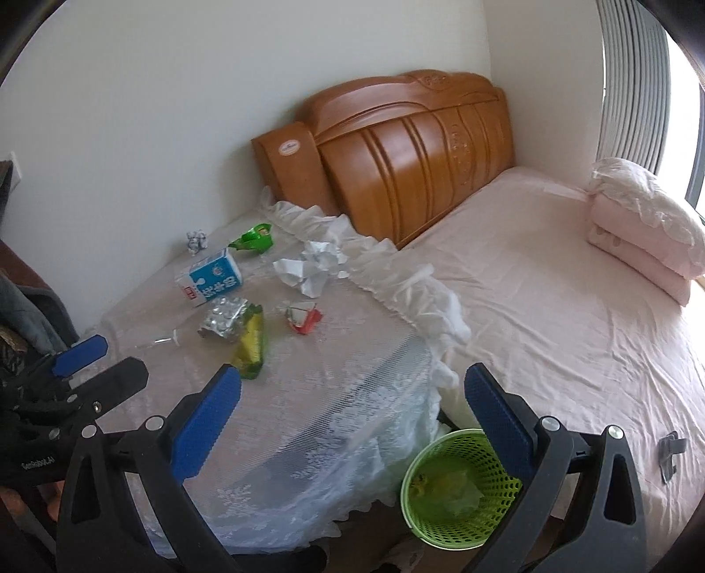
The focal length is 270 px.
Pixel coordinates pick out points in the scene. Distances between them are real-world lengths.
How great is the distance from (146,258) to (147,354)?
1.038 ft

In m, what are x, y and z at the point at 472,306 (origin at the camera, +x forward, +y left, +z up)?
(0.724, -0.344, -0.046)

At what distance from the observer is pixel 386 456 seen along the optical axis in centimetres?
41.8

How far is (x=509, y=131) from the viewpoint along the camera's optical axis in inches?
47.13

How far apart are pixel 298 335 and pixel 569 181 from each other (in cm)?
176.0

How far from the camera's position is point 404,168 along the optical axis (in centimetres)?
80.1

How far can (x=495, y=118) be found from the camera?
3.534 feet

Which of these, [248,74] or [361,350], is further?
[248,74]

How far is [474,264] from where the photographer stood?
83.7 cm

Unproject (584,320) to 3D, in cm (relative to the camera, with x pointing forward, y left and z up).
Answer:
(60.4, -71.7, -9.2)

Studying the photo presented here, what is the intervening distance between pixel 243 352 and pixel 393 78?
917 millimetres

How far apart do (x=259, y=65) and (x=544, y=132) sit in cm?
155.1

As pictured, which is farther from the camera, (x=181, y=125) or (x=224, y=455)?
(x=181, y=125)

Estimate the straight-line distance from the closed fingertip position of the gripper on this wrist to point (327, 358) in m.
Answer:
0.22

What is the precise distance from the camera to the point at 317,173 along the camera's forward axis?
0.67 metres

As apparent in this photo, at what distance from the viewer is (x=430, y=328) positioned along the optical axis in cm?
34.3

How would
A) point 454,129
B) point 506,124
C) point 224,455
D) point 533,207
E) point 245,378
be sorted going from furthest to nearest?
1. point 506,124
2. point 533,207
3. point 454,129
4. point 245,378
5. point 224,455

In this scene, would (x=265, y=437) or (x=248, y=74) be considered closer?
(x=265, y=437)

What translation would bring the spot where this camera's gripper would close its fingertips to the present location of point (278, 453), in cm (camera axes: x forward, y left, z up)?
(13.2, 8.5, -14.9)

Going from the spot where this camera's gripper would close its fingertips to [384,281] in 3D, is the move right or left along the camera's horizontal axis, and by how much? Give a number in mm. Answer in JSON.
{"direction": "right", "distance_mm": 47}

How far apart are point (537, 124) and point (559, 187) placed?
415 mm

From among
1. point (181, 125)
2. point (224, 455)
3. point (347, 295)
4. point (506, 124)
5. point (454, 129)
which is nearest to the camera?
point (224, 455)

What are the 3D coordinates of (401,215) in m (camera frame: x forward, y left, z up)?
(0.866, -0.162, 0.247)

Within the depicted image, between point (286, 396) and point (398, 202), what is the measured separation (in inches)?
27.71

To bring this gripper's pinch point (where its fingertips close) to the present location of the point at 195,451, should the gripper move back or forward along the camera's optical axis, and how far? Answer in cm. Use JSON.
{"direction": "back", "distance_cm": 6.2}

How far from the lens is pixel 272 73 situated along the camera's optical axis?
537 millimetres

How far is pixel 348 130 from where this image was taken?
67.6 centimetres
